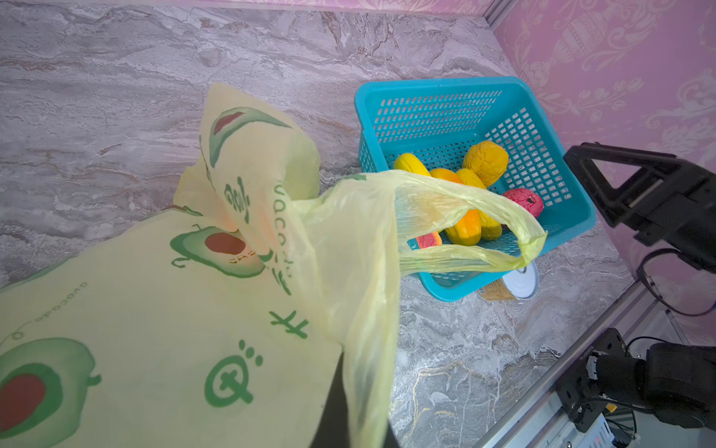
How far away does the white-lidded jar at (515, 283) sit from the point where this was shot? Around 14.2 in.
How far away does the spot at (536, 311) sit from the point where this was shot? Around 17.2 in.
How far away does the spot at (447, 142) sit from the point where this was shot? Around 19.0 in.
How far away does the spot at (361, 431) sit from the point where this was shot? Around 2.4 in.
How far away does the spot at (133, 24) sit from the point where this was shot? Around 13.7 in.
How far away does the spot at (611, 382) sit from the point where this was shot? Around 15.3 in.
